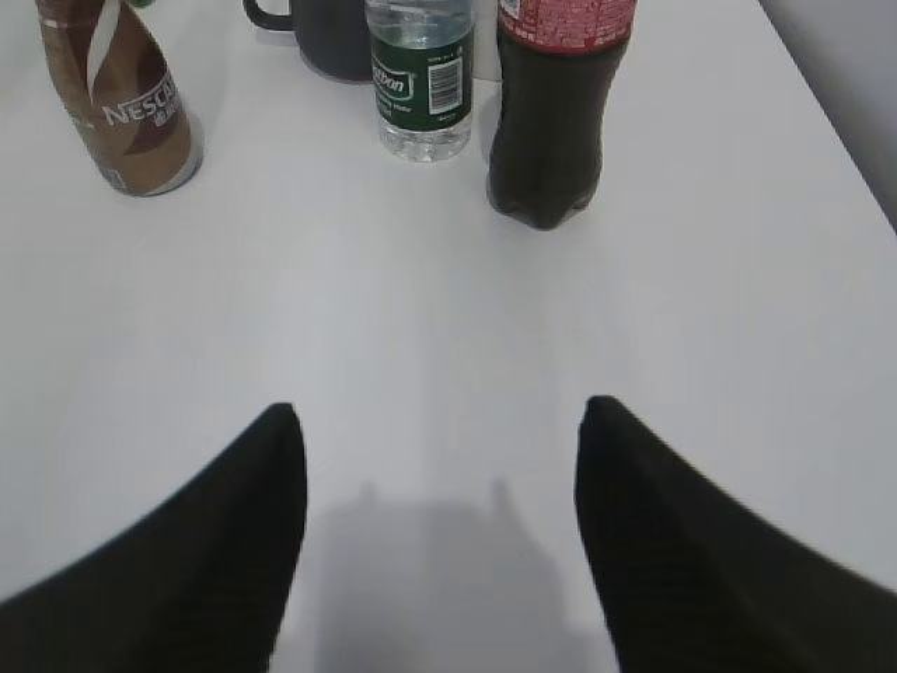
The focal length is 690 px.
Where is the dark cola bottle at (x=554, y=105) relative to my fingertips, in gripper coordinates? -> 0.053 metres right; 0.030 metres up; 0.215 metres forward
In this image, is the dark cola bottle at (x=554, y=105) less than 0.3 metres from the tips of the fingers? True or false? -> true
